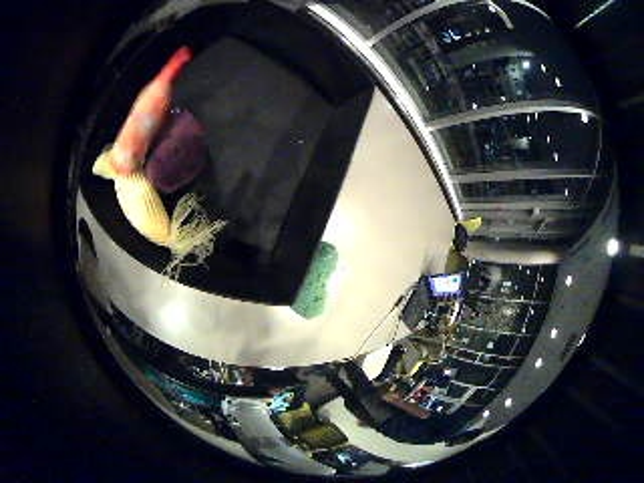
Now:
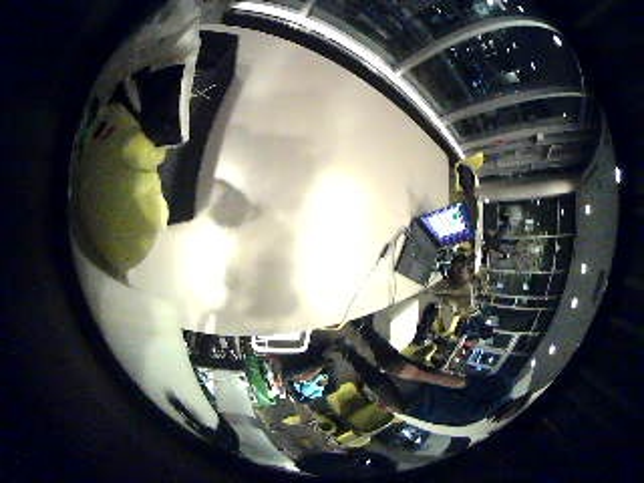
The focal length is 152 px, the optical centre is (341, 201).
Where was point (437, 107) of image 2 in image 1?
[450, 166]
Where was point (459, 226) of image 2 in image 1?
[455, 288]
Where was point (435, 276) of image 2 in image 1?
[421, 324]
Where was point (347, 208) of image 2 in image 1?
[387, 265]
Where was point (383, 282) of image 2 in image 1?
[389, 326]
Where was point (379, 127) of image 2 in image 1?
[420, 196]
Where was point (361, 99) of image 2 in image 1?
[414, 167]
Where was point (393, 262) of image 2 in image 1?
[400, 311]
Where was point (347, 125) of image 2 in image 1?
[402, 192]
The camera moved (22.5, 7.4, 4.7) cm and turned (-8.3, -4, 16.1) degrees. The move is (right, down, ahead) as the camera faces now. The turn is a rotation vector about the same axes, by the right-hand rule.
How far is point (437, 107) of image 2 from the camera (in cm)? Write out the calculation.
Same point in image 1: (450, 166)
Lens distortion: too large to triangulate
Depth ≈ 195.2 cm
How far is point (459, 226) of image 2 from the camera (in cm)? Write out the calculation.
Same point in image 1: (455, 288)
Lens distortion: too large to triangulate
Depth ≈ 60.7 cm
